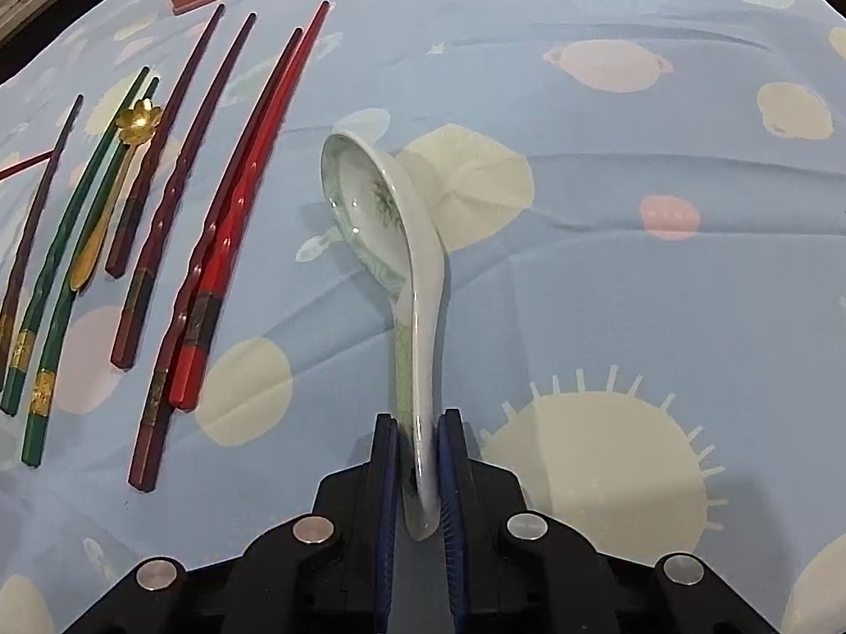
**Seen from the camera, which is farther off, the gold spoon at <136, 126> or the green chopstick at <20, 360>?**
the gold spoon

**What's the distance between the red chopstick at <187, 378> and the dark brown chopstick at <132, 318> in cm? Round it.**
4 centimetres

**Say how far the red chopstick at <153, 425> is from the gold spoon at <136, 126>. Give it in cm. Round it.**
17 centimetres

